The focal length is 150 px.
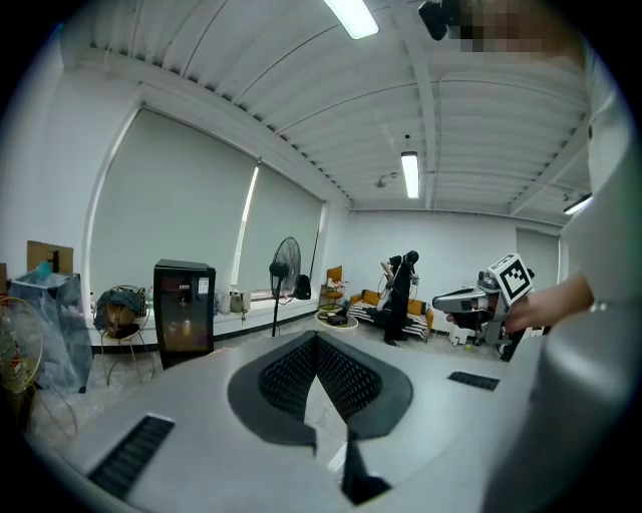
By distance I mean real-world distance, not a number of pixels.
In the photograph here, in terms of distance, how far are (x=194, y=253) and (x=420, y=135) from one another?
3.007m

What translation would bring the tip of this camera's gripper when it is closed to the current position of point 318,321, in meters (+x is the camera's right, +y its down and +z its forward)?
(0.018, 0.786, 1.727)

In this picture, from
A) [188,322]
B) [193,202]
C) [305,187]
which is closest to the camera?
[188,322]

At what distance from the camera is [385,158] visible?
76.23 inches

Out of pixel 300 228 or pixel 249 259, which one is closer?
pixel 249 259

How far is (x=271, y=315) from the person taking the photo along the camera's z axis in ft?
7.317

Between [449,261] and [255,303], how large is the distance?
3.805 meters

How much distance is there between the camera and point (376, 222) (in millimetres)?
3557

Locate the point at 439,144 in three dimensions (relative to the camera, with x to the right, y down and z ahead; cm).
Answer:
(148.9, -134.3, 127.0)

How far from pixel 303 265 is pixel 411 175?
237.5 centimetres

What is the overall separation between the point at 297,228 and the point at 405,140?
2.178 meters

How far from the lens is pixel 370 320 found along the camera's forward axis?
2789mm

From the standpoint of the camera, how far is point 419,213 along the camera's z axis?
3.012 metres

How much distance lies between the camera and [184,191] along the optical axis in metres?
1.255

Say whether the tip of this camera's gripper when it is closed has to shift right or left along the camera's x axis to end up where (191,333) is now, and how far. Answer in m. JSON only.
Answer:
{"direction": "left", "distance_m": 0.831}

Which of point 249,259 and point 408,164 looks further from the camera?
point 249,259

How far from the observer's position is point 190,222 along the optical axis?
1.373 metres

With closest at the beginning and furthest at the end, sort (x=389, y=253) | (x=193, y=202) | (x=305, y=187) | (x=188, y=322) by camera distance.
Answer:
(x=188, y=322), (x=193, y=202), (x=305, y=187), (x=389, y=253)

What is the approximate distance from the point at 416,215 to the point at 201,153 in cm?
404.8

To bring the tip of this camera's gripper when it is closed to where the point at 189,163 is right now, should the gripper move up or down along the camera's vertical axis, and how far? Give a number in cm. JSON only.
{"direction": "up", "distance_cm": 107.6}

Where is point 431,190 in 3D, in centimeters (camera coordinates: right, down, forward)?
(196.3, -110.6, 209.1)

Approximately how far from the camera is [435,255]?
2734 mm

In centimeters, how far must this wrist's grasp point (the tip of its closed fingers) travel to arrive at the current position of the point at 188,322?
110.3

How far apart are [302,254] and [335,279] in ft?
3.422

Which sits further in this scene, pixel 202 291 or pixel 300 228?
pixel 300 228

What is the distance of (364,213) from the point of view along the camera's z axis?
3.757 metres

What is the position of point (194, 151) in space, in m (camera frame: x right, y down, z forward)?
(-1.389, -1.184, 1.228)
